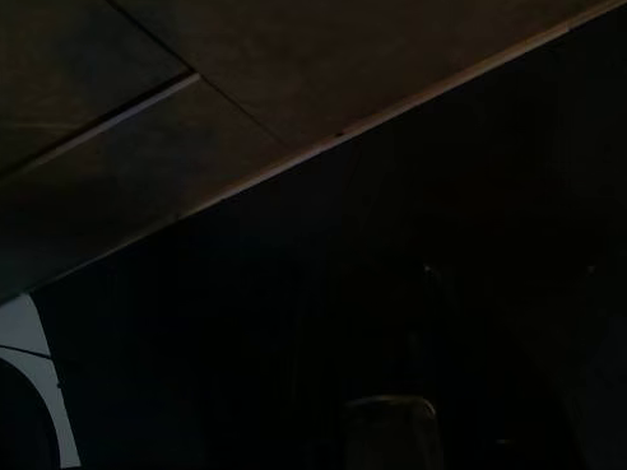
Relative to the camera, the surface at column 51, row 154 sits at a depth of 394 mm.
From the camera's viewpoint, the closer of the surface at column 594, row 13 and the surface at column 91, row 126 is the surface at column 91, row 126.
For the surface at column 274, row 182 versus the surface at column 505, row 3, the deeper object is the surface at column 274, row 182.
The surface at column 47, row 273 and the surface at column 342, row 87 differ in depth, and the closer of them is the surface at column 342, row 87.
distance from the surface at column 47, row 273 to the surface at column 505, row 3 is roughly 630 mm
The distance of the surface at column 274, row 182 from the surface at column 594, row 13 is about 425 mm.
